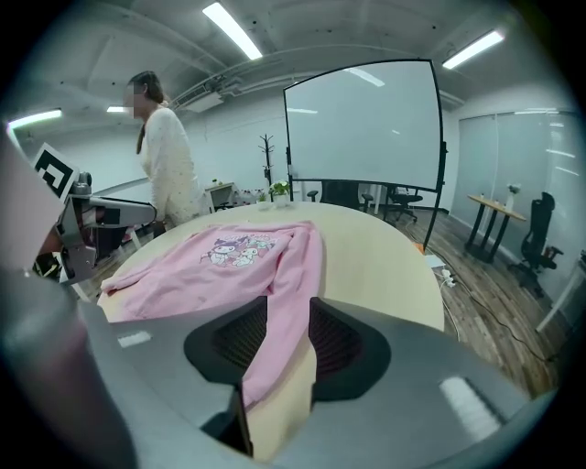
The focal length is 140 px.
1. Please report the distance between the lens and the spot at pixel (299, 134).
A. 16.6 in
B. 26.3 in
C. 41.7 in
C
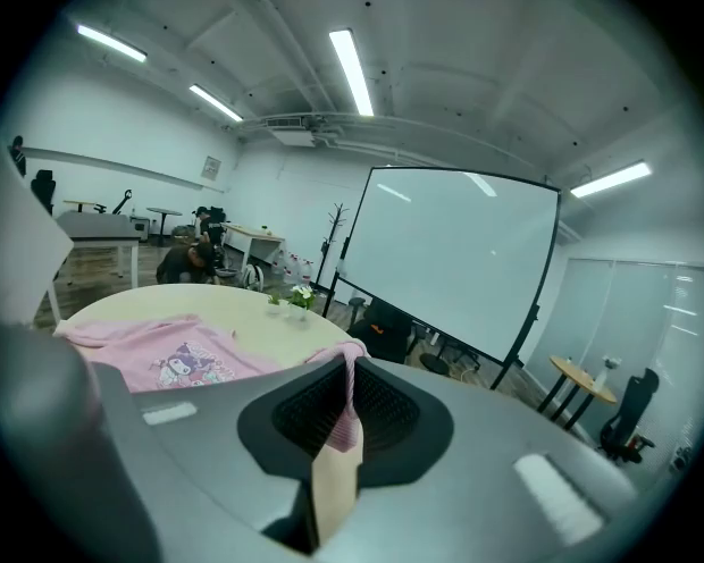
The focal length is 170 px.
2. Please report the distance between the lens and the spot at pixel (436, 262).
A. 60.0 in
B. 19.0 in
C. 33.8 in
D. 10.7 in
C
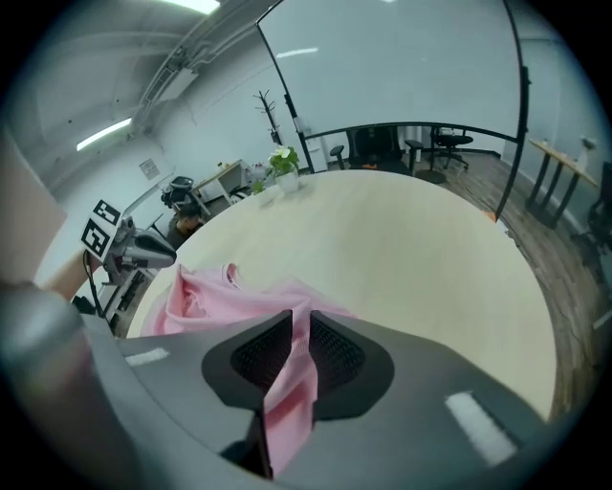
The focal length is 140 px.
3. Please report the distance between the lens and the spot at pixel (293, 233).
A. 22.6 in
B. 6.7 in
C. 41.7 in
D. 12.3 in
D
